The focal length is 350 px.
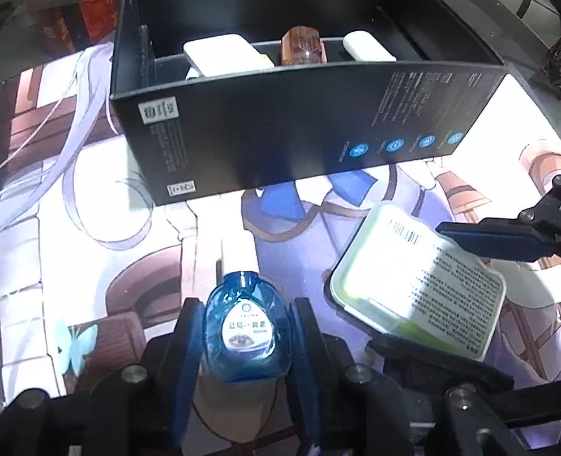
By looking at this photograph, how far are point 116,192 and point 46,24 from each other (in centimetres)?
26.5

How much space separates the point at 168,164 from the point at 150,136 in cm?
1.9

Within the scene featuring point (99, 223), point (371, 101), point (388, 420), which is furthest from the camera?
point (99, 223)

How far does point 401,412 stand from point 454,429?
0.044 ft

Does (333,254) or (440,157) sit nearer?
(333,254)

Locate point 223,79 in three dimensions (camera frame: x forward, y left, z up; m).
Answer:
(0.104, 0.018, 0.048)

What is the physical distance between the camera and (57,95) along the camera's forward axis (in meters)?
0.191

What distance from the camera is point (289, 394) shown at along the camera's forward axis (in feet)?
0.433

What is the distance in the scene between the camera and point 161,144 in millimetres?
123

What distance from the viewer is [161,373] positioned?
7.9 cm

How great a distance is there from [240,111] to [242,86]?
0.040 ft

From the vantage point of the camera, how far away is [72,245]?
0.489ft

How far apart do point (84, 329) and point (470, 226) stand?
7.10 inches

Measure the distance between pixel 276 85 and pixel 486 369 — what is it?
0.122m

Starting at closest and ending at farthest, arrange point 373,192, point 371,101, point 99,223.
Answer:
point 371,101 → point 99,223 → point 373,192

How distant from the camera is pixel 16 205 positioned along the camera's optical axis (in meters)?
0.154

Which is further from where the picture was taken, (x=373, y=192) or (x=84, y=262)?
(x=373, y=192)

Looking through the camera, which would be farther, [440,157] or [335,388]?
[440,157]

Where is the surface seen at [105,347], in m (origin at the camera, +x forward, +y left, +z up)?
(0.131, 0.075, -0.053)

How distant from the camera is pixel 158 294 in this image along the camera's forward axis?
14.5 centimetres

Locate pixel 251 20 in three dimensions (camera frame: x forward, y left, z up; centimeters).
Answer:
(19.9, 1.6, 13.6)

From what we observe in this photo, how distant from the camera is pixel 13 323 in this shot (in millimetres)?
128

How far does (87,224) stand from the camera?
15.5 centimetres
